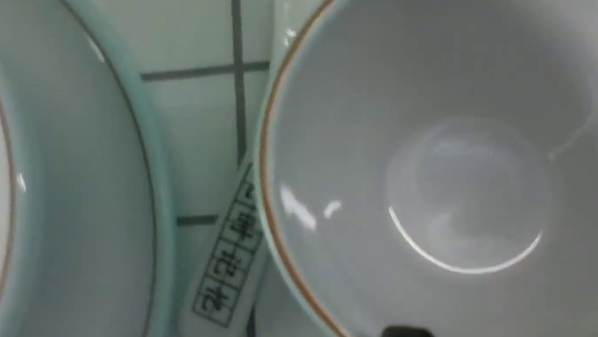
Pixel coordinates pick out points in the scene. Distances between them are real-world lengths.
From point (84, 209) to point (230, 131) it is 1.7 in.
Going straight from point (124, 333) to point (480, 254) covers 3.6 in.
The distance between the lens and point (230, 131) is 8.4 in.
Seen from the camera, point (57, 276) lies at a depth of 8.0 in.
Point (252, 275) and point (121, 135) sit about 1.9 in from each other.
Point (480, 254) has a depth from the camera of 6.9 in.
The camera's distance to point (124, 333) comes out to 7.9 in.
